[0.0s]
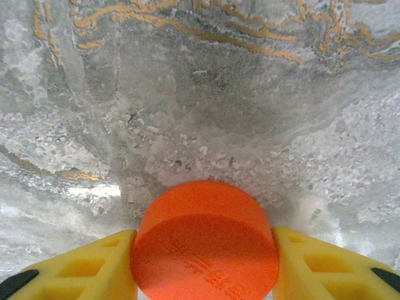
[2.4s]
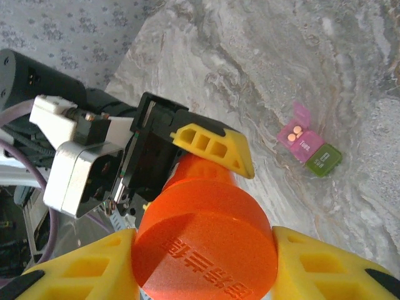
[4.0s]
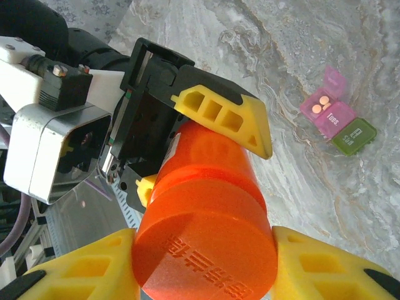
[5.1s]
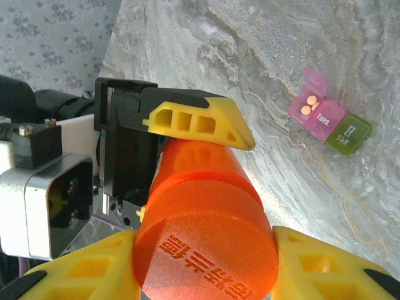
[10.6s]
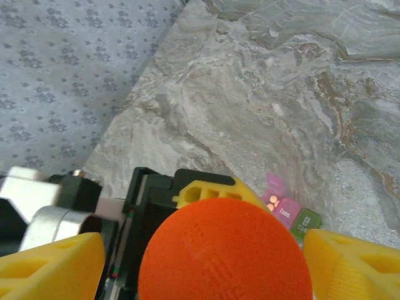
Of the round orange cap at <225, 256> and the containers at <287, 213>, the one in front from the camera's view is the round orange cap.
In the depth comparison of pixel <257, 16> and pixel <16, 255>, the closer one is pixel <16, 255>.
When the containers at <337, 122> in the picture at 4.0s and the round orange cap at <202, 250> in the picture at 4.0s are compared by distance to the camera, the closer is the round orange cap.
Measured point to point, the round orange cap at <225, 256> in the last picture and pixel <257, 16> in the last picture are 584 millimeters apart.
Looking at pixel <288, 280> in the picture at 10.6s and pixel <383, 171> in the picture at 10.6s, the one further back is pixel <383, 171> in the picture at 10.6s.
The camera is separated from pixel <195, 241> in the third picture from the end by 76 millimeters.
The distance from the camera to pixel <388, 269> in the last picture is 70 millimeters.
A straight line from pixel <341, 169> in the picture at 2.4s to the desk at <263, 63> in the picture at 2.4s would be 214 millimeters long.
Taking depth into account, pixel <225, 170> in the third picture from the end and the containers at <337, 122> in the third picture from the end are 248 millimeters apart.
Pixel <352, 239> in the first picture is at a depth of 99 millimeters.
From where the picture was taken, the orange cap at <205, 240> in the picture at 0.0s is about 77 millimeters away.
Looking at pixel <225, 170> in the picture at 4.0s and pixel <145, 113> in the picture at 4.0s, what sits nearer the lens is pixel <225, 170> in the picture at 4.0s.
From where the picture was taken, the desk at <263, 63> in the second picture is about 416 millimeters away.
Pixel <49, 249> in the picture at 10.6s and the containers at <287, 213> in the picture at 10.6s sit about 319 millimeters from each other.
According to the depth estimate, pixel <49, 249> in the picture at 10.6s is 76 millimeters from the camera.
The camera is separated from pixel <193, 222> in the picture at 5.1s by 72 millimeters.
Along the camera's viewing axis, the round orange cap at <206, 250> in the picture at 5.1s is 75 millimeters out.
